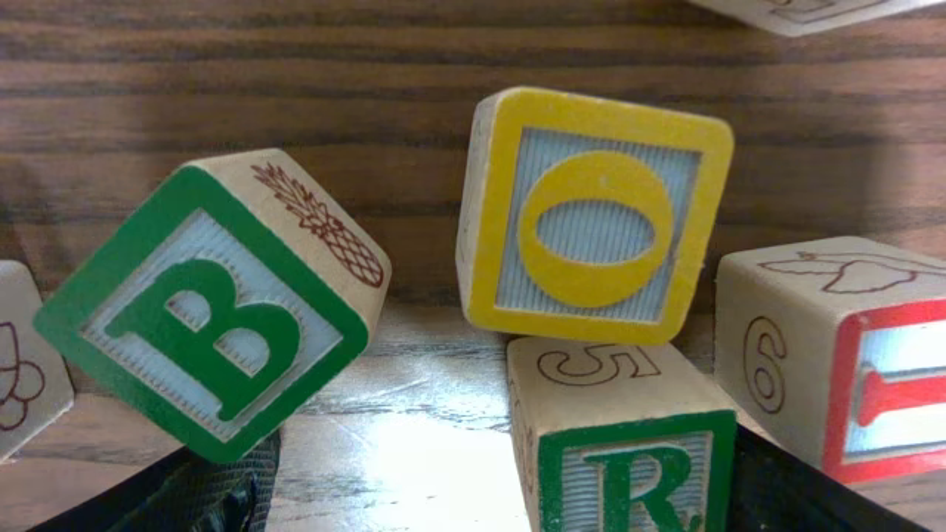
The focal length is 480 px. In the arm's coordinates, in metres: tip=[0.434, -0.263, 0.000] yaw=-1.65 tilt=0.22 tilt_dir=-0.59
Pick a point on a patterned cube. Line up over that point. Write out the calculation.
Patterned cube: at (623, 418)
Where the gripper would land: (469, 422)
Offset right in the image ≈ 0.020 m
Offset up in the image ≈ 0.019 m
Image right, in the arm's axes = (cos(yaw), sin(yaw)) = (cos(-1.65), sin(-1.65)) = (-0.079, -0.997)
Image up, in the arm's axes = (-sin(yaw), cos(yaw)) = (0.997, -0.079)
Move = offset right × image right + offset up × image up = 0.020 × (-0.079, -0.997) + 0.019 × (0.997, -0.079) = (0.017, -0.021) m
Goal = tip + move = (0.434, -0.263) + (0.017, -0.021) = (0.451, -0.284) m
Distance to move = √(0.017² + (-0.021)²) = 0.027 m
Lined up before the move (within 0.02 m)? 0.027 ≥ 0.02, so no
